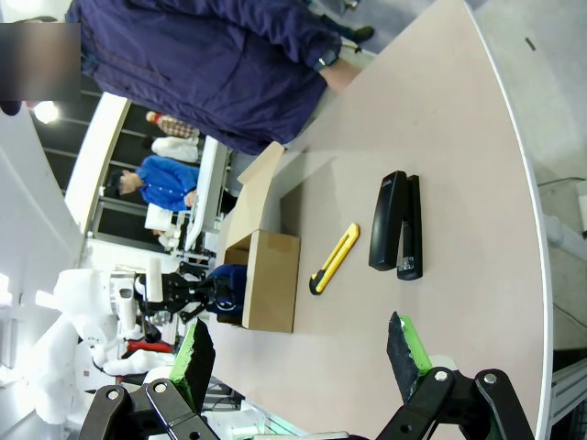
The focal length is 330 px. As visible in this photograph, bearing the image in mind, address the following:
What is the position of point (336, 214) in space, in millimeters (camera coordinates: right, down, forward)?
(68, -21, 534)

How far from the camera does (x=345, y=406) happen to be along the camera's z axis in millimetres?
401

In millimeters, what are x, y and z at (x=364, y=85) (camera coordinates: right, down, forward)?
(120, -239, 522)

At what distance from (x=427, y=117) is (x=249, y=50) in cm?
44.3

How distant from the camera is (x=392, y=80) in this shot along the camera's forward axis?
45.1cm

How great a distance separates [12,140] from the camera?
201.6cm

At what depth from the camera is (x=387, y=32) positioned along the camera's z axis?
5.811ft

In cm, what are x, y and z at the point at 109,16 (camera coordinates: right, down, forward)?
(-40.3, -46.2, 54.2)

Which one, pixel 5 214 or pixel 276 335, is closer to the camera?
pixel 276 335

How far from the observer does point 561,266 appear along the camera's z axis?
0.788 metres

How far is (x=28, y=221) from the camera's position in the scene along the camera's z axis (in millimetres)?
2729

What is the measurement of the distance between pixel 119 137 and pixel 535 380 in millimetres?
7411

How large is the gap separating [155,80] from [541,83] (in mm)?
1284

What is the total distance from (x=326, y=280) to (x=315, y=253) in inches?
2.91

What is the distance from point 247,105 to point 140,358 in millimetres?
2208

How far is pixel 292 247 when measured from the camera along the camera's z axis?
24.49 inches

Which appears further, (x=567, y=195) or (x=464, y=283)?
(x=567, y=195)

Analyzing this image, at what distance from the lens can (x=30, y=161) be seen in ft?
8.218

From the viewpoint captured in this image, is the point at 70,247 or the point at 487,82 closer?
the point at 487,82

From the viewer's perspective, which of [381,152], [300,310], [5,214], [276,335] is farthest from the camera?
[5,214]

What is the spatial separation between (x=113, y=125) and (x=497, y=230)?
7.274 metres

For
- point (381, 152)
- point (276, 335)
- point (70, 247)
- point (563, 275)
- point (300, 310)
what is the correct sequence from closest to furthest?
point (381, 152) → point (300, 310) → point (276, 335) → point (563, 275) → point (70, 247)

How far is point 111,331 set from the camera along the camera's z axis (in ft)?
1.928
